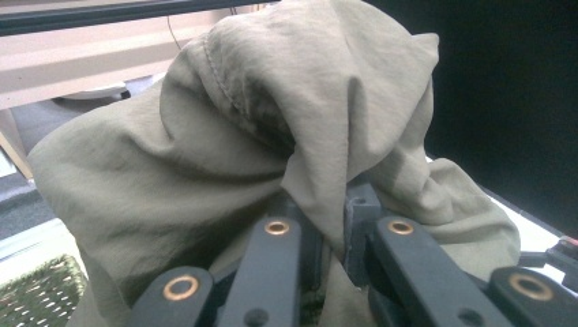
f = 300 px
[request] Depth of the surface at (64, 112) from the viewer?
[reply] Estimated at 157.3 centimetres.
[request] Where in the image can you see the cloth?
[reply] (225, 149)
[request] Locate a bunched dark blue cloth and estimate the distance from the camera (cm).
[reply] This image doesn't seem to have a bunched dark blue cloth in it.
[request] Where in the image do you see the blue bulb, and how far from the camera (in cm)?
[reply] This photo doesn't show any blue bulb.
